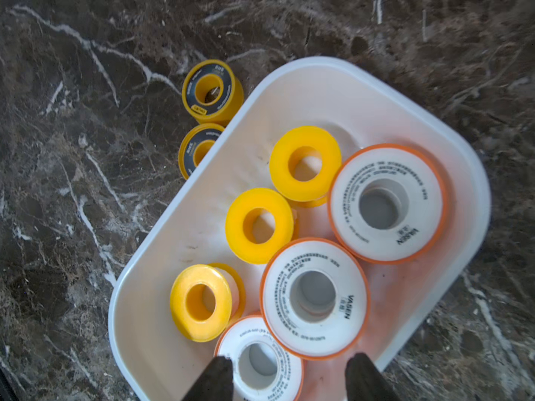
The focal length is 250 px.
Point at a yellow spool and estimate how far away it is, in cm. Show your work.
Position in the image: (211, 77)
Endpoints: (191, 115), (233, 73)
Apparent size = sqrt((233 - 191)**2 + (115 - 73)**2) = 59 px
Real size ~ 5.3 cm
Depth = focal length * real size / apparent size = 250 * 5.3 / 59 = 22.5 cm
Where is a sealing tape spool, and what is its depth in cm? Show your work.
Position in the image: (314, 284)
Endpoints: (260, 299), (369, 299)
Apparent size = 369 - 260 = 109 px
Real size ~ 7.1 cm
Depth = focal length * real size / apparent size = 250 * 7.1 / 109 = 16.3 cm
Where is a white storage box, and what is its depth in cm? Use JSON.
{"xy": [318, 91], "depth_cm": 18.5}
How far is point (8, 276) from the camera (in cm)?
28.7
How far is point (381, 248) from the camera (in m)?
0.161
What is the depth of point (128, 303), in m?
0.184
